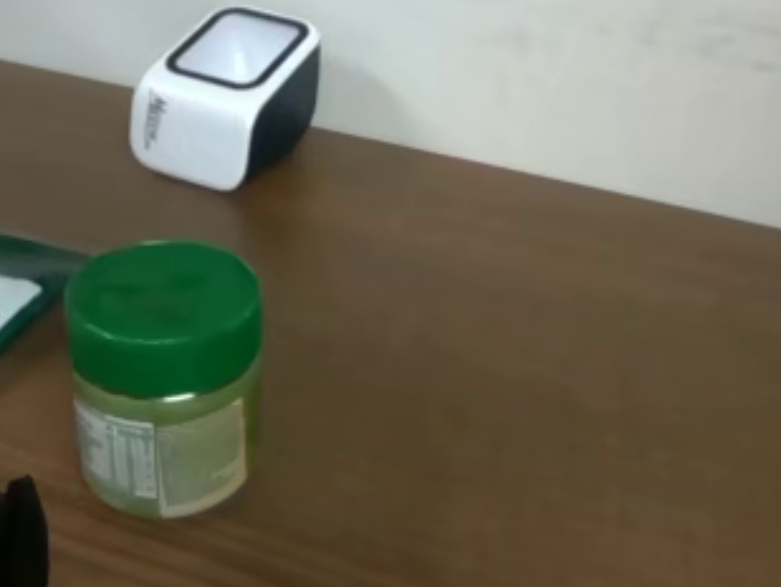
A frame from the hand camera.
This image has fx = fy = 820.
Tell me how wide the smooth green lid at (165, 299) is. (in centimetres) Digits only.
6.0
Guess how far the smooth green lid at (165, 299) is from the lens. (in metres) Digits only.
0.279
